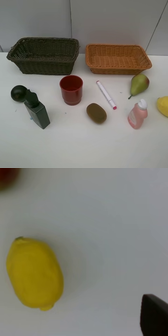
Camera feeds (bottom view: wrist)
Along the tool's pointing axis, how far past the tip is the yellow lemon at 34,273, in cm? Answer in a sentence. -> It's 10.2 cm.
Looking at the image, how far left or right of the fingertips is the yellow lemon at 34,273, in cm? Tell me briefly. -> Roughly 3.1 cm to the left.
